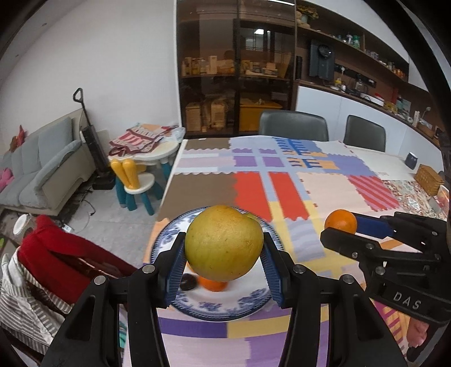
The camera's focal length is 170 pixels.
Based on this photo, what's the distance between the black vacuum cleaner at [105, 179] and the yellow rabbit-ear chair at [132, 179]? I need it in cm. About 75.5 cm, straight-line.
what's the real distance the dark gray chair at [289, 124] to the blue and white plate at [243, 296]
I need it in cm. My estimate is 71.0 cm.
